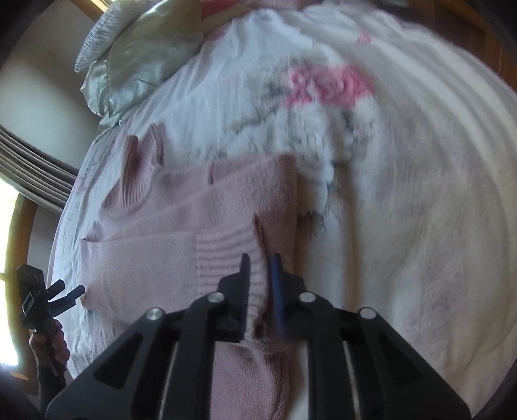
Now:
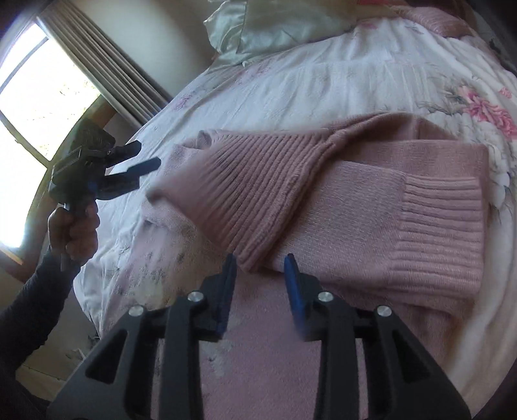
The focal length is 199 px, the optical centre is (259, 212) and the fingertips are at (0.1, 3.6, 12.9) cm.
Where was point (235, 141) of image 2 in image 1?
[115, 226]
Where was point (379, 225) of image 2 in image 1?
[184, 286]
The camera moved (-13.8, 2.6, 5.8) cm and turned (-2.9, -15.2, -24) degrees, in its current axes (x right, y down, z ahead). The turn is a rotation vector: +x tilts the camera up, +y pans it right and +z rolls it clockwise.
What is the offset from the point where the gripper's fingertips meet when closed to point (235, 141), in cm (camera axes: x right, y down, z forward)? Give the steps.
Same point in image 1: (115, 226)
Lens distortion: too large to triangulate
Depth by eye ≈ 25.4 cm
Right of the camera ≈ -3.3 cm
Down from the camera ≈ -9.5 cm
From the fingertips = (right, down, depth) - fingertips = (-3.3, -9.5, 25.4) - (0.1, 3.6, 12.9) = (-3.4, -13.1, 12.5) cm
Between the fingers? no
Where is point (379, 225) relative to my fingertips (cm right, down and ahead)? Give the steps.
Same point in image 1: (184, 286)
Lens distortion: too large to triangulate
Depth by eye ≈ 13.3 cm
Right of the camera ≈ 9.2 cm
Down from the camera ≈ 1.1 cm
From the fingertips = (right, down, depth) - fingertips = (9.2, 1.1, 13.3) - (0.1, 3.6, 12.9) = (9.1, -2.5, 0.4) cm
Between the fingers? no
